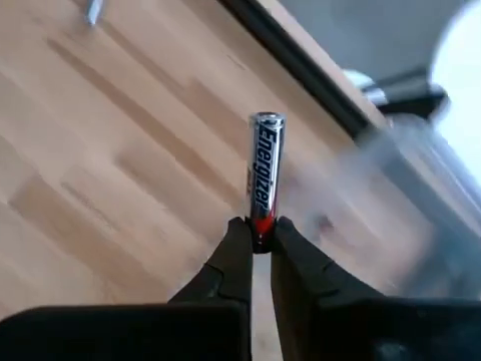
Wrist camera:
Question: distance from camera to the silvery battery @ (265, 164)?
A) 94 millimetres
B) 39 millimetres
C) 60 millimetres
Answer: A) 94 millimetres

